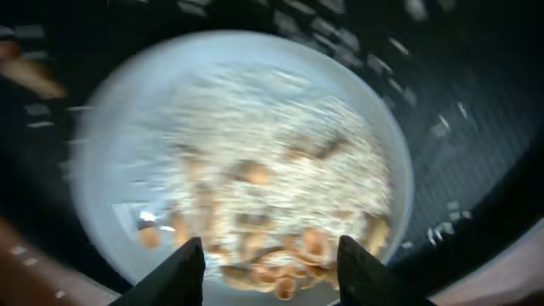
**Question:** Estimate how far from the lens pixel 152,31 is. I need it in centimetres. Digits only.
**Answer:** 14.5

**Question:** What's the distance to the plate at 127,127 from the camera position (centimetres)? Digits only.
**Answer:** 16.0

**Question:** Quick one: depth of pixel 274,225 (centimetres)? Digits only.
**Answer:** 17.4

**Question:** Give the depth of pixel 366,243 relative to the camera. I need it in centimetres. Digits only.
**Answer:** 18.7

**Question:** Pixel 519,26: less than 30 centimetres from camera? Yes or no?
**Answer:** Yes

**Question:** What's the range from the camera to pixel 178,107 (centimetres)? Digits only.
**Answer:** 15.3

